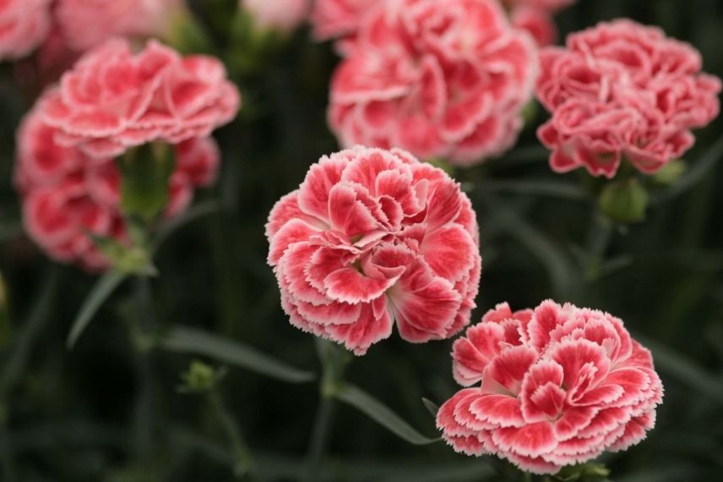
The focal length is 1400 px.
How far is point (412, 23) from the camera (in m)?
0.421
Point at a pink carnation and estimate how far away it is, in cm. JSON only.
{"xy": [550, 387], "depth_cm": 31.4}
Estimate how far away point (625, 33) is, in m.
0.410
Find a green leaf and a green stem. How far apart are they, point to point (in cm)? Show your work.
Green leaf: at (231, 353), depth ≈ 41.3 cm
Green stem: at (232, 435), depth ≈ 38.9 cm
Offset across the image ≈ 2.1 cm
Depth offset = 41.3 - 38.9 = 2.4 cm
Total distance = √(offset across the image² + depth offset²) = √(2.1² + 2.4²) = 3.2 cm
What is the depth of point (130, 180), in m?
0.406
